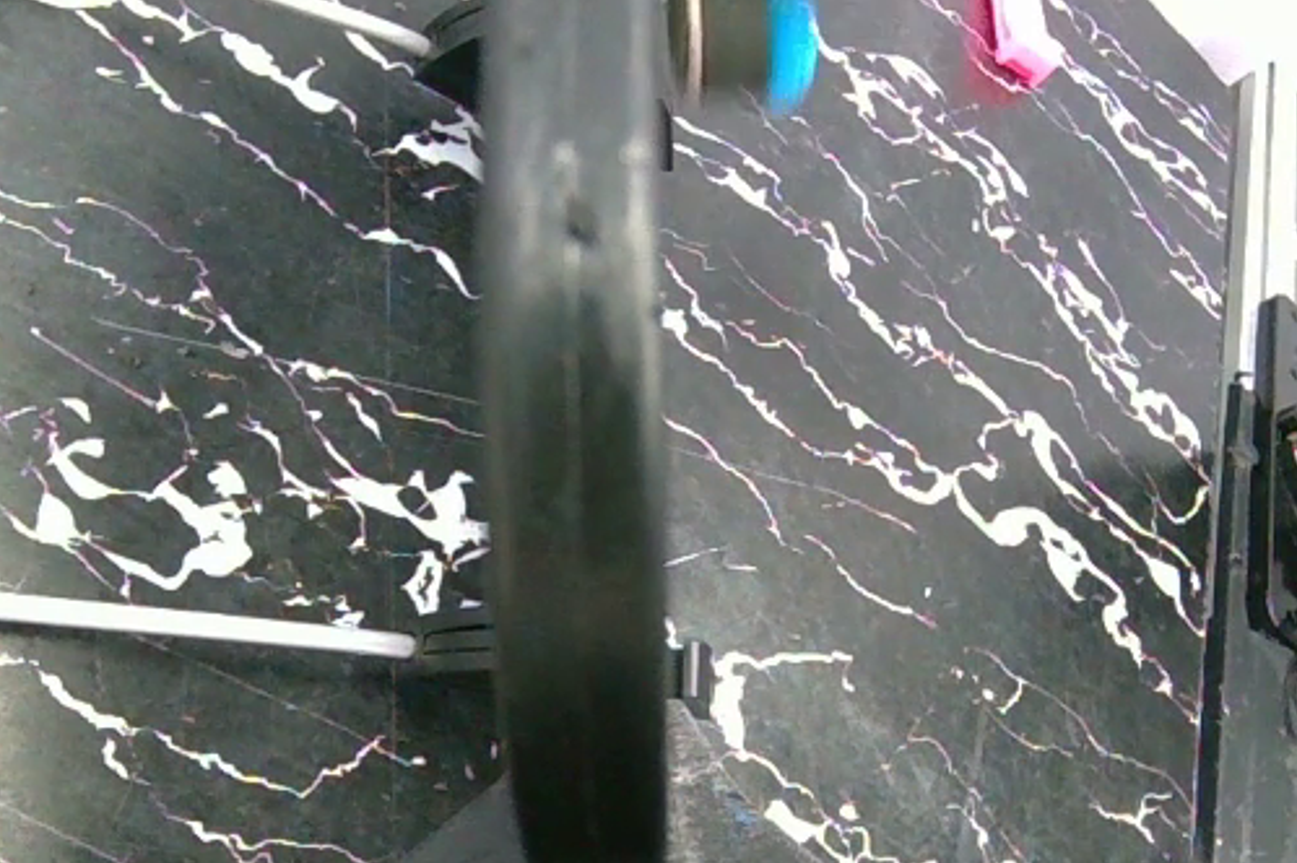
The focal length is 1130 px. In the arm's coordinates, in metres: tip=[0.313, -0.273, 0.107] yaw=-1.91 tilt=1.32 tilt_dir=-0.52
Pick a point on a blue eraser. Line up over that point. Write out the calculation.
Blue eraser: at (788, 37)
Spot straight below the gripper: (361, 832)
Error right in the image: about 0.039 m
Error up in the image: about 0.151 m
Image right, in the arm's axes = (cos(yaw), sin(yaw)) = (cos(-1.91), sin(-1.91)) = (-0.333, -0.943)
Image up, in the arm's axes = (-sin(yaw), cos(yaw)) = (0.943, -0.333)
Move = error right * image right + error up * image up = 0.039 * (-0.333, -0.943) + 0.151 * (0.943, -0.333) = (0.129, -0.087) m
Goal = tip + move = (0.313, -0.273) + (0.129, -0.087) = (0.442, -0.360) m
Length of the move = sqrt(0.129^2 + (-0.087)^2) = 0.156 m
Lined up already (within 0.02 m)? 0.156 >= 0.02, so no
